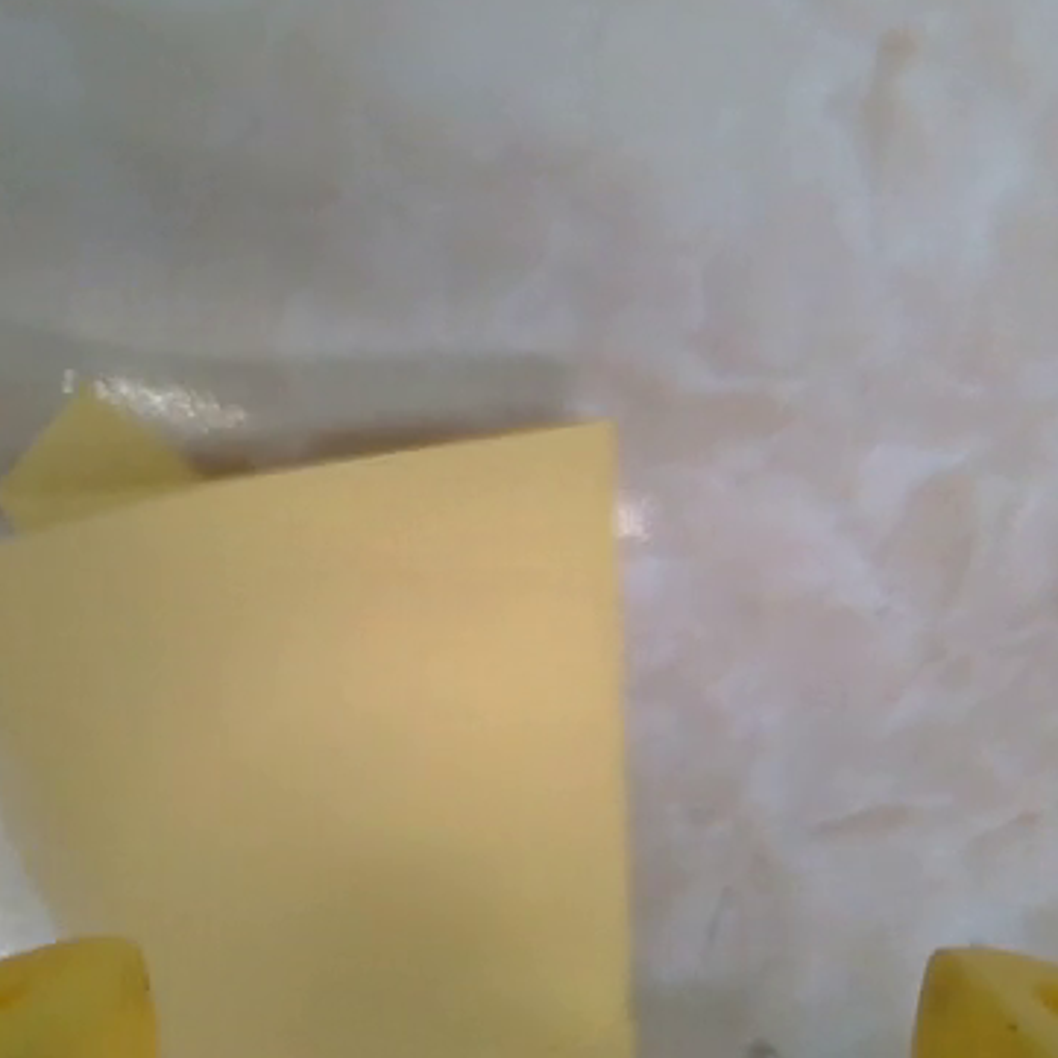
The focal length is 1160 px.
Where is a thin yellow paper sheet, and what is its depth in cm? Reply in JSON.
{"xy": [291, 716], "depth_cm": 15.1}
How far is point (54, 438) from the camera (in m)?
0.134
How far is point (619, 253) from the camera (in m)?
0.161
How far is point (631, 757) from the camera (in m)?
0.181
